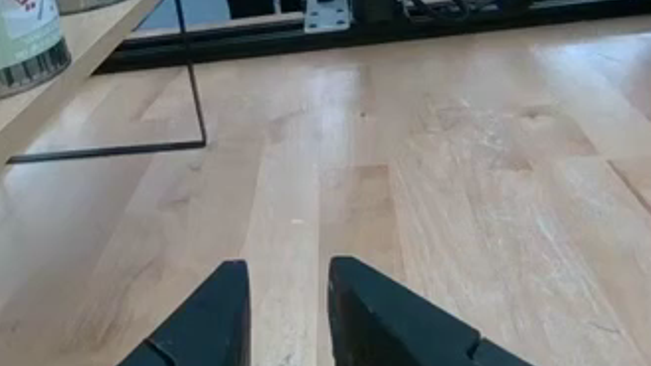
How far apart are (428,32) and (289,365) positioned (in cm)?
50.7

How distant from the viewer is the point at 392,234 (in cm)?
40.2

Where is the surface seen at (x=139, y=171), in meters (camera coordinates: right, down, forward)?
(-0.153, -0.010, 0.509)

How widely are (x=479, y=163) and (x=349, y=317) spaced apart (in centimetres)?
39.0

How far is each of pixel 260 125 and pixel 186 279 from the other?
217mm

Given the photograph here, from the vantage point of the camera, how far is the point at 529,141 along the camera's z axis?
0.494m

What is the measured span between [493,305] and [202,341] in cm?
28.8

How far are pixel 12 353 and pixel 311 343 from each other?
0.163m

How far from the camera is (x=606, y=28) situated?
69.1cm

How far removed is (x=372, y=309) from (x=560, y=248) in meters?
0.318

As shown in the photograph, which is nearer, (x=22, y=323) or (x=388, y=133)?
(x=22, y=323)

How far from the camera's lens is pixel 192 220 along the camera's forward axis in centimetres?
43.3

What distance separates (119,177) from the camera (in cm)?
50.1

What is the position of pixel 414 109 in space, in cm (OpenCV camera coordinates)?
(7.2, -6.2, 56.0)

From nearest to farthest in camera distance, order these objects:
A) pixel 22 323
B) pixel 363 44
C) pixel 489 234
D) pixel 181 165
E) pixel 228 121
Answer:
pixel 22 323, pixel 489 234, pixel 181 165, pixel 228 121, pixel 363 44

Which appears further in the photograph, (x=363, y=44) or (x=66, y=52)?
(x=363, y=44)

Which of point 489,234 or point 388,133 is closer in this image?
point 489,234

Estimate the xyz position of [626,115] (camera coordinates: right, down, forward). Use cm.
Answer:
(22.0, -5.1, 51.5)

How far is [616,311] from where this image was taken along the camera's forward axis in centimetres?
33.2

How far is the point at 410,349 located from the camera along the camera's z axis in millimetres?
74

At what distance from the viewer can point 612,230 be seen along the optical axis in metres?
0.390

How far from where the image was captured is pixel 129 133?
0.577m

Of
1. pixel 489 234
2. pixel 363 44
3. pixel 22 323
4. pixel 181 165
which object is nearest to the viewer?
pixel 22 323
